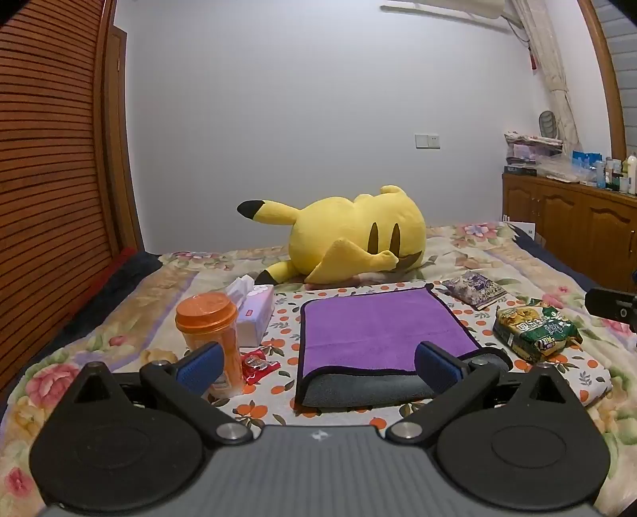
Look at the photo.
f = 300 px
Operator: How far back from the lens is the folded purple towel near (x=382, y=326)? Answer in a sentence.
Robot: The estimated depth of the folded purple towel near (x=382, y=326) from the camera is 53.1 centimetres.
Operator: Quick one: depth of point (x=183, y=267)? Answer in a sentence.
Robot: Along the camera's viewing axis, point (x=183, y=267) is 93.7 centimetres out.
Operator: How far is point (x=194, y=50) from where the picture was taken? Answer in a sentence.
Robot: In this image, the depth of point (x=194, y=50) is roughly 140.0 centimetres.
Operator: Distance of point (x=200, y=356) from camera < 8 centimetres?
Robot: no
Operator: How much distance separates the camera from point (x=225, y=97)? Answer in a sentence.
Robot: In camera coordinates, point (x=225, y=97) has a depth of 155.1 centimetres.
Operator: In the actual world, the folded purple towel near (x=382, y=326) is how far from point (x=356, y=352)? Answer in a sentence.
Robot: Between the folded purple towel near (x=382, y=326) and point (x=356, y=352), the distance is 9.6 centimetres.
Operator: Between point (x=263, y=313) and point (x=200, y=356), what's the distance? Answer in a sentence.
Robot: The real-world distance between point (x=263, y=313) and point (x=200, y=356) is approximately 44.0 centimetres.
